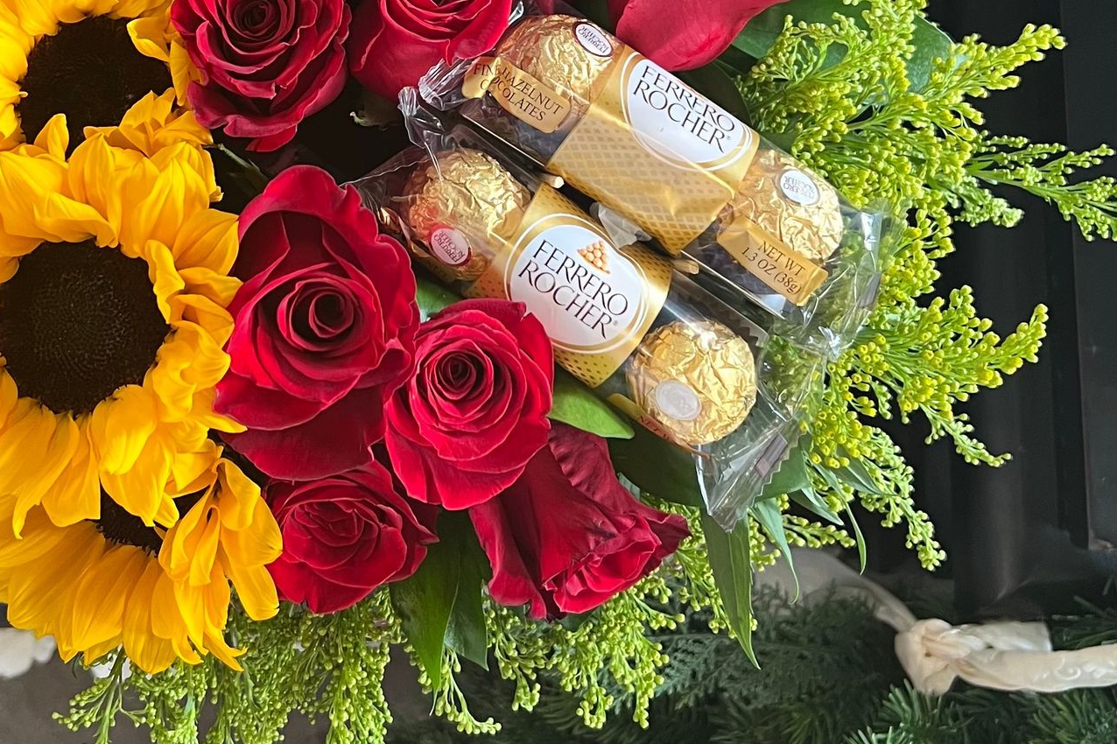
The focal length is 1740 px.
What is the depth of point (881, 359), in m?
0.51
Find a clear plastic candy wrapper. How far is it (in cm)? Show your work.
Position in the image: (672, 171)
Edges: (488, 53), (874, 298)
Span in pixels = sqrt((874 - 488)**2 + (298 - 53)**2) = 457 px
Physical span ~ 11.9 cm
Distance = focal length * physical span / span in pixels = 1740 * 11.9 / 457 = 45.3 cm
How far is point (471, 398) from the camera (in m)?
0.42
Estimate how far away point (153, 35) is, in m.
0.43
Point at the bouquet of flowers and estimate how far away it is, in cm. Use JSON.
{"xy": [224, 87], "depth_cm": 42.9}
